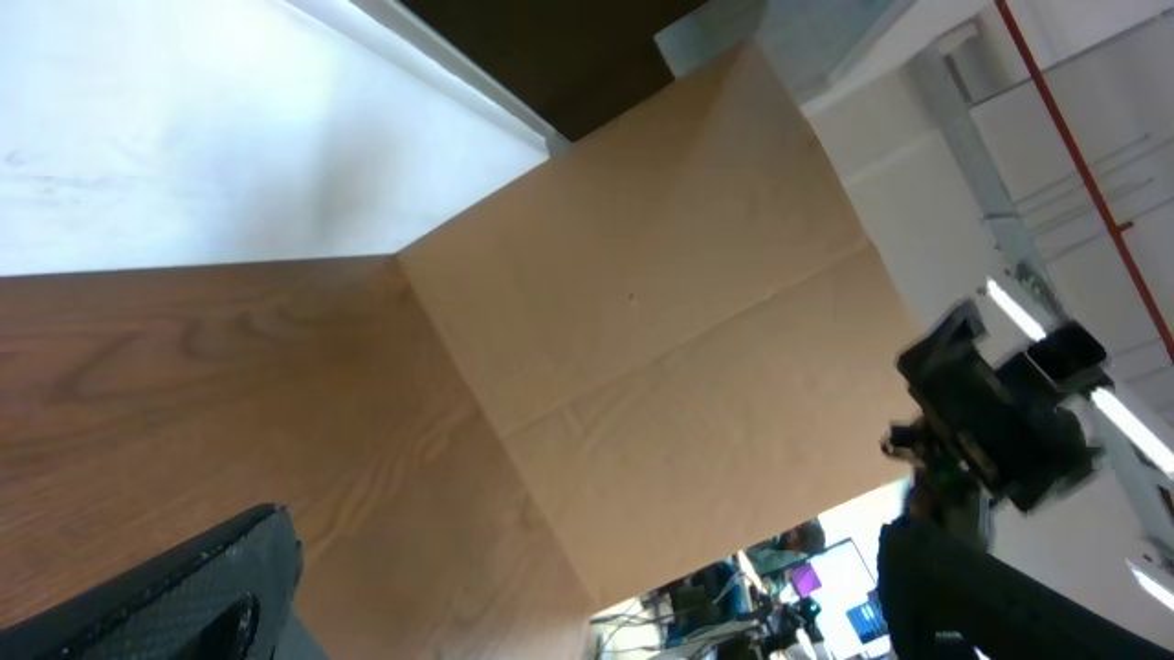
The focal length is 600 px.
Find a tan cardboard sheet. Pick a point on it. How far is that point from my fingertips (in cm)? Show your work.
Where the fingertips would meet: at (585, 542), depth ≈ 9.5 cm
Tan cardboard sheet: at (657, 296), depth ≈ 107.5 cm
Forward = object depth - fingertip depth = 107.5 - 9.5 = 98.0 cm
Right of the fingertips ≈ 11.9 cm
Down from the fingertips ≈ -9.7 cm
Distance = sqrt(forward^2 + right^2 + down^2) = sqrt(98.0^2 + 11.9^2 + (-9.7)^2) = 99.2 cm
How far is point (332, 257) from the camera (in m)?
0.937
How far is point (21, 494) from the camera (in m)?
0.422
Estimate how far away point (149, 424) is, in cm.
53.1
